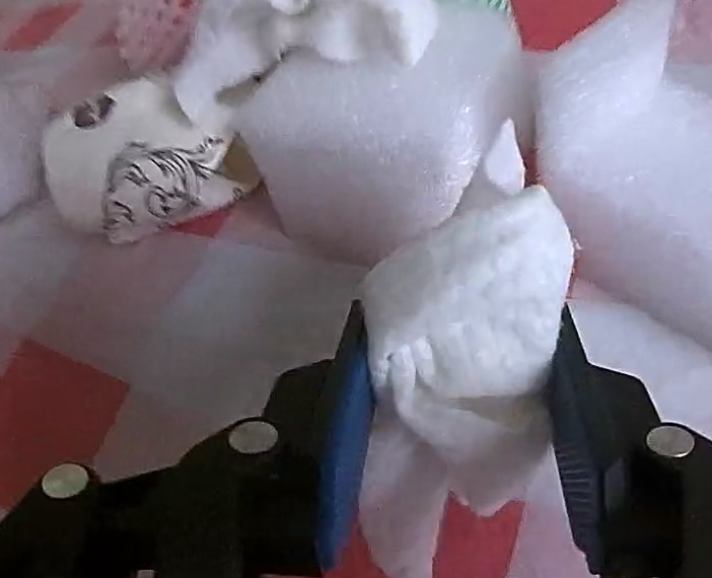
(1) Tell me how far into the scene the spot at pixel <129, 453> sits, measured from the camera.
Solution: Close to 166mm.
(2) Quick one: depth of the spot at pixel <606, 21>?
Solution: It's roughly 131mm from the lens.
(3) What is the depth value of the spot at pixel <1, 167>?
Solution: Maybe 207mm.
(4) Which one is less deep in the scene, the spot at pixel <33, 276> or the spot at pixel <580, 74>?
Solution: The spot at pixel <580, 74> is closer to the camera.
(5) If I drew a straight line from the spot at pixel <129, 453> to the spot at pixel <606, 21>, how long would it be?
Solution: I get 170mm.
